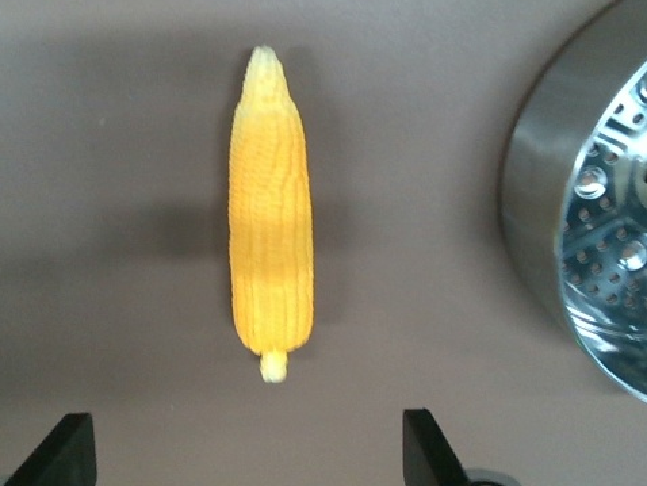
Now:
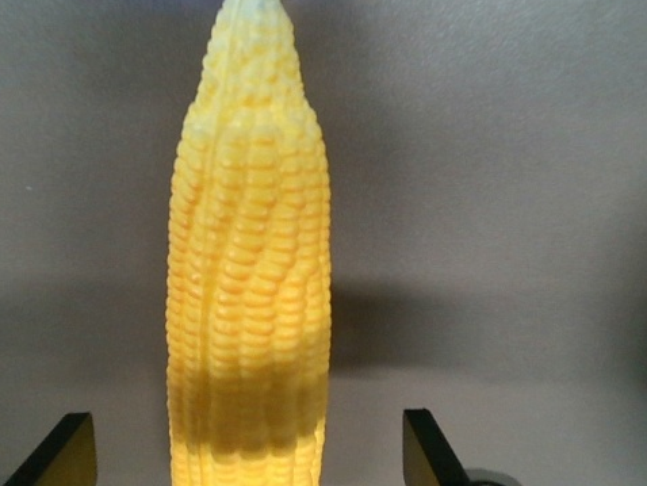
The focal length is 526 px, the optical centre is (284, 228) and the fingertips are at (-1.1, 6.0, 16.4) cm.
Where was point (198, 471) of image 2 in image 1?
[249, 289]
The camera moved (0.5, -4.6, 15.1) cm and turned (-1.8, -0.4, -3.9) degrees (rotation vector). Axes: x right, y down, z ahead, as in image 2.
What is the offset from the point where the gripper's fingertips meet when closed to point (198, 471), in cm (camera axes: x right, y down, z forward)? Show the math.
Match in image 1: (249, 289)
Lens distortion: small
Without the rotation = (249, 289) rotated by (1.8, 0.4, 3.9) degrees = (249, 270)
Shift in y = 270 - 471 = -201 px
Pixels from centre = 270 - 228 = 42 px
Depth = (focal length * move down - pixels from centre * move ahead) / shift = (526 * (-4.6) - 42 * 15.1) / (-201) = (-2419.6 - 634.2) / (-201) = -3053.8 / (-201) = 15.2 cm
Right of the camera = (x - centre x) * depth / focal length = (198 - 284) * 15.2 / 526 = -2.5 cm
Down from the camera = (y - centre y) * depth / focal length = (471 - 228) * 15.2 / 526 = 7.0 cm
Offset = (right, down, depth) - fingertips = (-2.5, 7.0, 15.2) - (-1.1, 6.0, 16.4) = (-1.4, 1.0, -1.2) cm
Is that point where the fingertips would close? yes
